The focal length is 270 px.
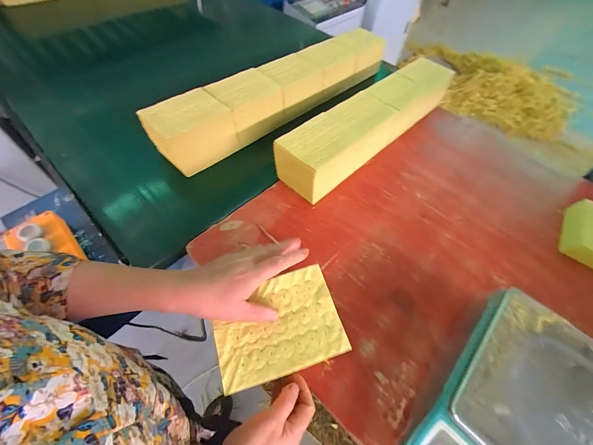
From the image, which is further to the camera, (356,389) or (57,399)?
(356,389)

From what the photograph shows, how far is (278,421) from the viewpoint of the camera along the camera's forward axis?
0.331 meters

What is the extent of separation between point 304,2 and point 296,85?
141.3 cm

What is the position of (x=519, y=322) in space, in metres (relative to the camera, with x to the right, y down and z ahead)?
(0.316, 0.142, 0.376)

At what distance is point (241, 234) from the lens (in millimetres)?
563

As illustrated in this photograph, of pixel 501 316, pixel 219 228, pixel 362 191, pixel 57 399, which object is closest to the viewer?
pixel 57 399

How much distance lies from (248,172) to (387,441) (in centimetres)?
62.3

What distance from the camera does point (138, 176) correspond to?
0.672 metres

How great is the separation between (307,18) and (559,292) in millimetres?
1838

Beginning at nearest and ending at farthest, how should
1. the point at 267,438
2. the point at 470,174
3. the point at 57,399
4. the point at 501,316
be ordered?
the point at 57,399 → the point at 267,438 → the point at 501,316 → the point at 470,174

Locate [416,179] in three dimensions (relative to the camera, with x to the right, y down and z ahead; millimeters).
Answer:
(305, -110, 675)

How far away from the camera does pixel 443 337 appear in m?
0.454

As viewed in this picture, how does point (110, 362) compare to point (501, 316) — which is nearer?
point (110, 362)

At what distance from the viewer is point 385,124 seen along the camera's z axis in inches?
25.88

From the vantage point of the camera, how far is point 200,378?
43.90 inches

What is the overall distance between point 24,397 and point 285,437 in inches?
10.97

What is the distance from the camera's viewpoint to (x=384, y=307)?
49.0 cm

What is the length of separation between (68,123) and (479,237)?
1045 millimetres

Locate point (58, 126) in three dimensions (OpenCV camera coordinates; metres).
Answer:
(-0.617, -0.249, 0.688)

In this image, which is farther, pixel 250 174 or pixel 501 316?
pixel 250 174

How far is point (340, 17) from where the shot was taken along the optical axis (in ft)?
5.475

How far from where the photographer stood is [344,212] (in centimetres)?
60.8

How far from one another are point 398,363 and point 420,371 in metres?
0.035
